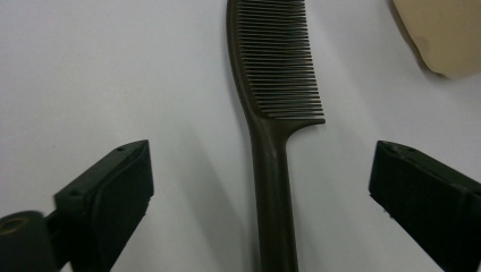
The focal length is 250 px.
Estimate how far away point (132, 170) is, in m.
0.076
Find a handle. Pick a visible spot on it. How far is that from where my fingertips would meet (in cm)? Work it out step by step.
Where the fingertips would meet: pixel (259, 150), depth ≈ 11.2 cm
Handle: pixel (271, 172), depth ≈ 13.2 cm
Forward = object depth − fingertip depth = 13.2 − 11.2 = 2.0 cm
Right of the fingertips ≈ 0.8 cm
Down from the fingertips ≈ 1.3 cm
Total distance = √(forward² + right² + down²) = √(2.0² + 0.8² + 1.3²) = 2.5 cm
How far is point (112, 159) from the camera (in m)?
0.076
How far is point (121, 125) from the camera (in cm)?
13.9
